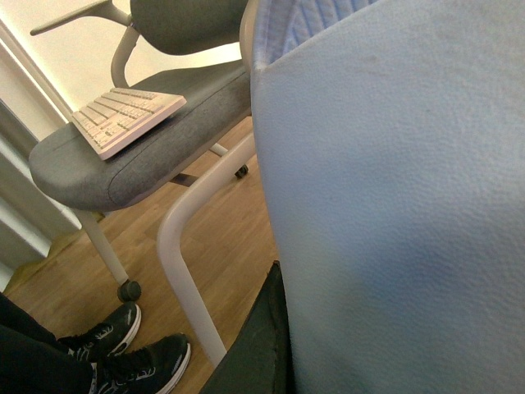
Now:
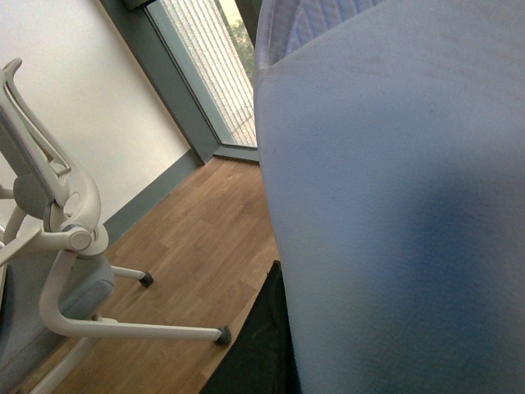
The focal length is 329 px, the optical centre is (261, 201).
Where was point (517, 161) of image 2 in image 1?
out of view
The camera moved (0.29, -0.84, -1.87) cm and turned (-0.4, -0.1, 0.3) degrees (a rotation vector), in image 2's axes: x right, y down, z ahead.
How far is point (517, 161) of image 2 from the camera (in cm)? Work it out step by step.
In image 1: out of view, so can't triangulate
Depth by eye ≈ 7.8 cm
